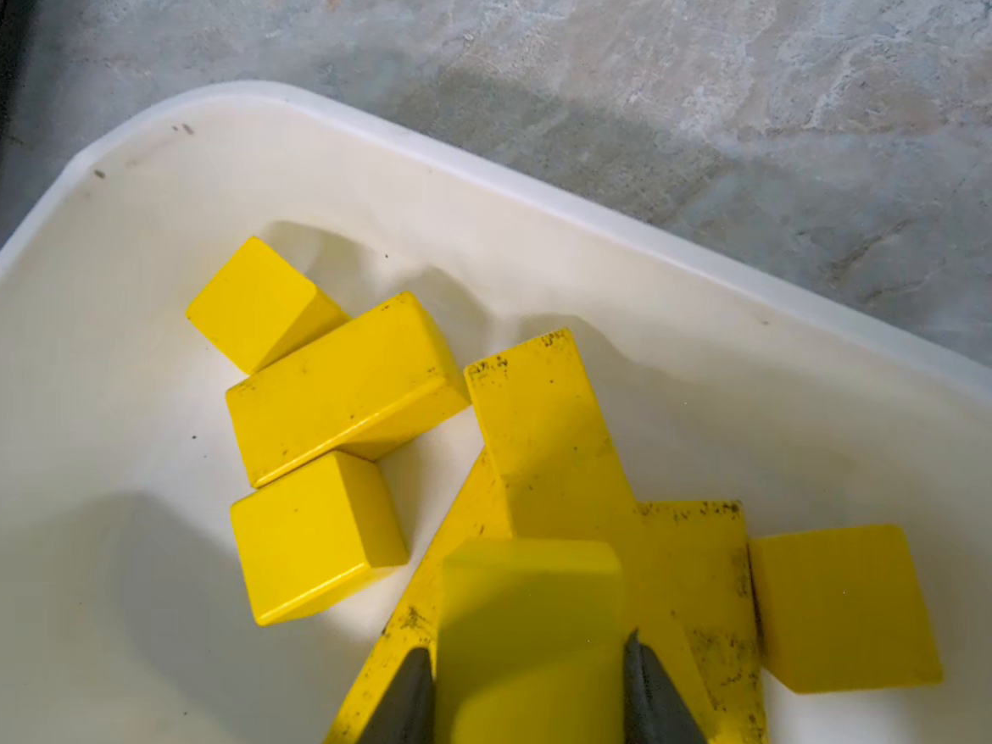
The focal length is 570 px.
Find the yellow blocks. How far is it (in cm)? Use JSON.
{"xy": [347, 388], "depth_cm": 15.1}
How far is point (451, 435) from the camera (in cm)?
17.2
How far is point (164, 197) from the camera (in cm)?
15.6
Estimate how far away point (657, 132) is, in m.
0.20
